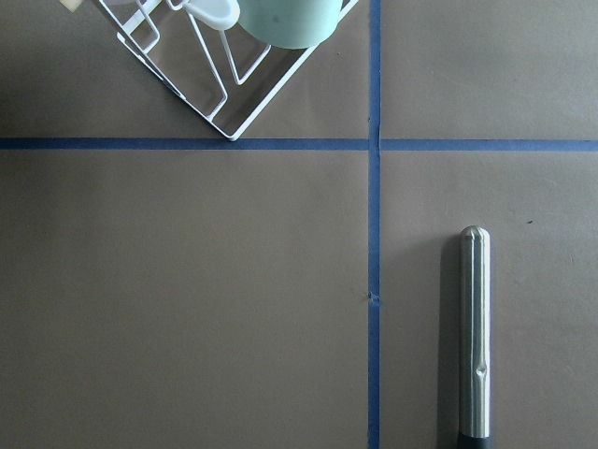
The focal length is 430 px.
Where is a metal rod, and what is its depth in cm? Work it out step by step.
Pixel: (475, 337)
Edges: (460, 337), (489, 338)
Size in pixels = sqrt((489 - 460)^2 + (338 - 337)^2) = 29 px
Physical size ≈ 2.4 cm
Depth = focal length * physical size / size in pixels = 430 * 2.4 / 29 = 35.6 cm
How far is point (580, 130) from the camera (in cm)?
38.0
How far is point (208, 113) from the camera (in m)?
0.375
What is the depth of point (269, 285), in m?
0.378
